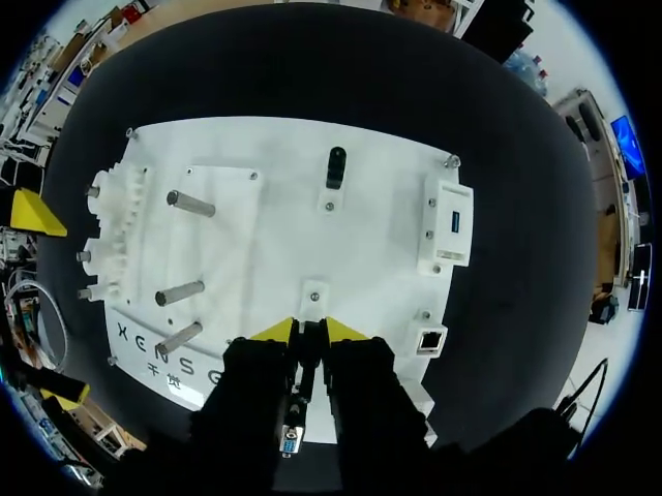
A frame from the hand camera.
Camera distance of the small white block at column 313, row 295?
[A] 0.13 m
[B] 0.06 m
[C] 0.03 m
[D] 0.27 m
A
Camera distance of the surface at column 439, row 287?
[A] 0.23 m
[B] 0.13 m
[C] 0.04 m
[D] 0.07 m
B
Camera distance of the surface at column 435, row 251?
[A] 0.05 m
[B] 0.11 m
B
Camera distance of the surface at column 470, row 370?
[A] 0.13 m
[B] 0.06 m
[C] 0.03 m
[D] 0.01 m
A
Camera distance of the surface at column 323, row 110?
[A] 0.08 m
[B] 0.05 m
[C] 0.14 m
C
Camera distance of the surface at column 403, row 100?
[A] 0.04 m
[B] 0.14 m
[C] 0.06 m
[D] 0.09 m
B
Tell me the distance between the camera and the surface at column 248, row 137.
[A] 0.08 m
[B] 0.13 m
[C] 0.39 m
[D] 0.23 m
B
